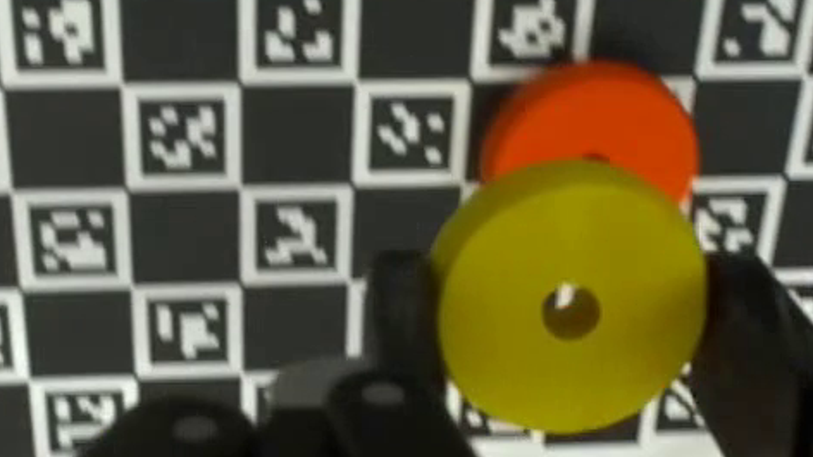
Across, is the gripped block at (570,387) bigger than 5 cm?
Answer:
Nope
I'd like the distance from the camera to the gripped block at (570,387). (Unit: cm) Tell me briefly.
Answer:
I'd say 16 cm.
